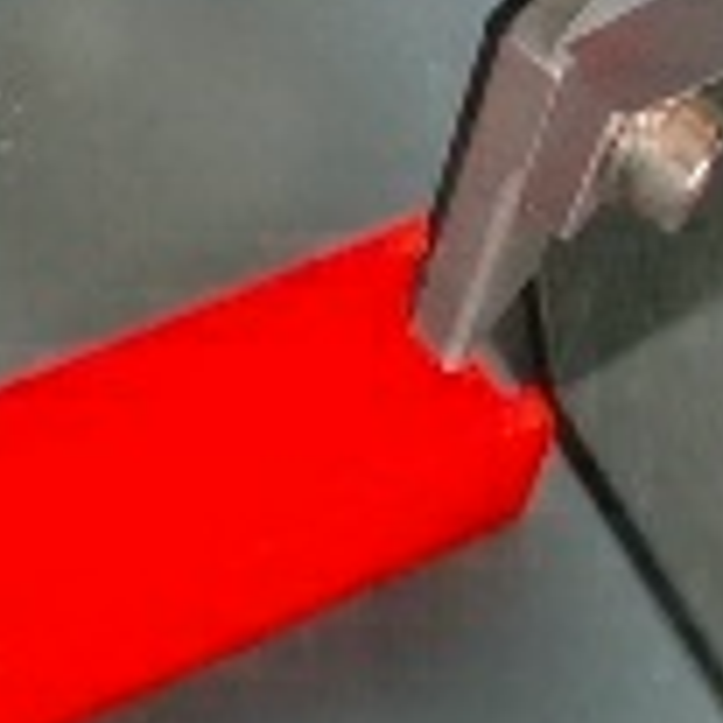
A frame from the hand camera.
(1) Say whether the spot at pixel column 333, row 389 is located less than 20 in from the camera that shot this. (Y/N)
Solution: Y.
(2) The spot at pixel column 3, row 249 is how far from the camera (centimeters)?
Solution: 21.8
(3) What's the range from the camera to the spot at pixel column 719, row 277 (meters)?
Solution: 0.226
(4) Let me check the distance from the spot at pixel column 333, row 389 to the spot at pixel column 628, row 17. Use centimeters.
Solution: 9.1
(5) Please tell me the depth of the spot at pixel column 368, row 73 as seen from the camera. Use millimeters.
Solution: 252
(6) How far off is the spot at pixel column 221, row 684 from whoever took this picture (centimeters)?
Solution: 18.5
